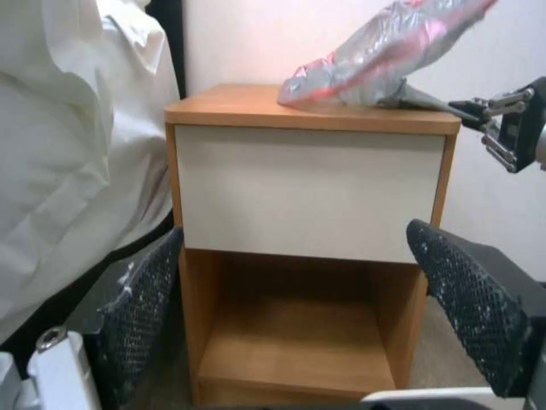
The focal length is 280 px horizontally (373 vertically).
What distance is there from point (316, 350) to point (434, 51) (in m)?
0.45

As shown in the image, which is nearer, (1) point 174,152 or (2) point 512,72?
(1) point 174,152

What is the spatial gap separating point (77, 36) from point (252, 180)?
0.24 metres

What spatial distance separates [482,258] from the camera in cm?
9.1

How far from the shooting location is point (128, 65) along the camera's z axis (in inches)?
16.42

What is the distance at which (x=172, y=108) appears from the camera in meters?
0.38

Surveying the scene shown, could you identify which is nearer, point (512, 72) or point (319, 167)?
point (319, 167)

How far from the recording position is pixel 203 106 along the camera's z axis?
1.304 ft

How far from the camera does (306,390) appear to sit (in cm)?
51.8

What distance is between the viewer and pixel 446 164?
0.37m

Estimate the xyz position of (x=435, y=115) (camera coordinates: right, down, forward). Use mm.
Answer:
(221, -96, 374)

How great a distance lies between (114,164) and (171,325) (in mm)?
414

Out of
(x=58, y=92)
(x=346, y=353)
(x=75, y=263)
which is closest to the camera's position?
(x=58, y=92)

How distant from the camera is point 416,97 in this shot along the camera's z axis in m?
0.41

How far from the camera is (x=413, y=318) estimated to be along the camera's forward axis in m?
0.46

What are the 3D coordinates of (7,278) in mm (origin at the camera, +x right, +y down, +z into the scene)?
(-195, 38, 201)

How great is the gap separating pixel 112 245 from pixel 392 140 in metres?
0.39

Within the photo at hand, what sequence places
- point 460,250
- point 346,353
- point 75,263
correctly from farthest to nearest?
point 346,353, point 75,263, point 460,250

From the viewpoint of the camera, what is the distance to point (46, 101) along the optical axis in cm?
19.9

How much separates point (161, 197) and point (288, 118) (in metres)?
0.27

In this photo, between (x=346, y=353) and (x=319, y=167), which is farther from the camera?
(x=346, y=353)

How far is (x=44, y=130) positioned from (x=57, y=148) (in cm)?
1.5

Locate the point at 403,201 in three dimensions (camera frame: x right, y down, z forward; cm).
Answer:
(18.4, -0.9, 39.0)
